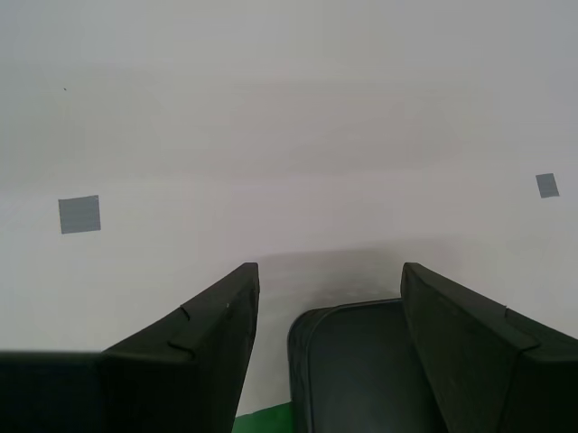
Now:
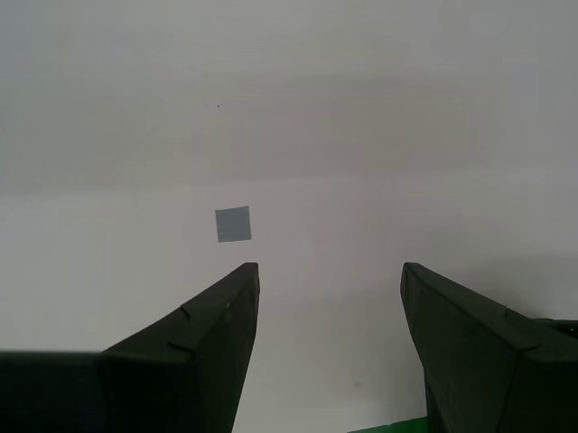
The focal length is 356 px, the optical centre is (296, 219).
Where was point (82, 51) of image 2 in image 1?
out of view
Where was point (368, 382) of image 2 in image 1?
hidden
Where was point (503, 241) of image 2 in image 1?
[366, 227]
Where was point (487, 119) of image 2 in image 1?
[352, 110]
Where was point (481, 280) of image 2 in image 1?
[345, 266]
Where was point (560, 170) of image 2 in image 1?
[420, 160]
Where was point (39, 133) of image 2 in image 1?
out of view
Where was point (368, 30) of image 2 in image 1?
[233, 18]
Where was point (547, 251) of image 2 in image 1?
[408, 235]
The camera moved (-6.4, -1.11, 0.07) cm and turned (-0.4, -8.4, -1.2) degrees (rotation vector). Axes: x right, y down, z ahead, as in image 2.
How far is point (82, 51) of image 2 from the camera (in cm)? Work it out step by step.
In image 1: out of view, so can't triangulate
Depth by eye ≈ 25.4 cm
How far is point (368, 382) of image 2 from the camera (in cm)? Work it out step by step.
In image 1: hidden, so can't triangulate
Depth by eye ≈ 24.9 cm
